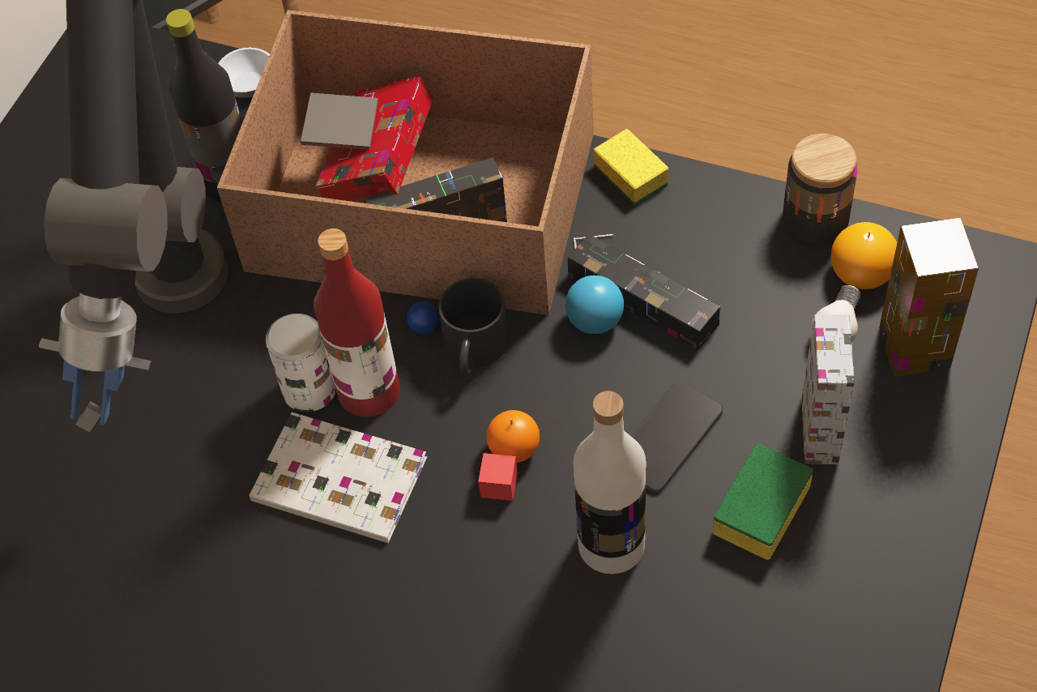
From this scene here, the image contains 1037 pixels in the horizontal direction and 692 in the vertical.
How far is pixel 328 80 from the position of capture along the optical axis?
227.4cm

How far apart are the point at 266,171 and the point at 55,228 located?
492 millimetres

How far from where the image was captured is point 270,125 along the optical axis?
2163 mm

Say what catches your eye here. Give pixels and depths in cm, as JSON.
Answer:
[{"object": "book", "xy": [339, 476], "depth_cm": 197.2}, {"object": "phone", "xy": [674, 432], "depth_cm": 198.4}]

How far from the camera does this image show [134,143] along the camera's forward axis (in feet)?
5.77

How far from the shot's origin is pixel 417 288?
2.11m

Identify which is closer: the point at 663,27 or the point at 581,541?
the point at 581,541

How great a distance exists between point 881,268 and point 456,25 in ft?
5.44

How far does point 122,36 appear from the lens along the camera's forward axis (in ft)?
5.78

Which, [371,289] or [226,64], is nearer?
[371,289]

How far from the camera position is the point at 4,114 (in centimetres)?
233.6

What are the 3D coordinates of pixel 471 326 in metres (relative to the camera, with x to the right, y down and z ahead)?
(-0.058, -0.024, 2.090)

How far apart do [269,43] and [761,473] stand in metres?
1.93

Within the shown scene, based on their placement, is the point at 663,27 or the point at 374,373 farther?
the point at 663,27

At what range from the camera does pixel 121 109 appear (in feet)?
5.73

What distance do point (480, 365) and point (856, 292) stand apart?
0.47 meters

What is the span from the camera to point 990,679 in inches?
103.69

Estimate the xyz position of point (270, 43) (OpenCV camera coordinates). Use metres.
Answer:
(-0.515, -0.627, 3.493)
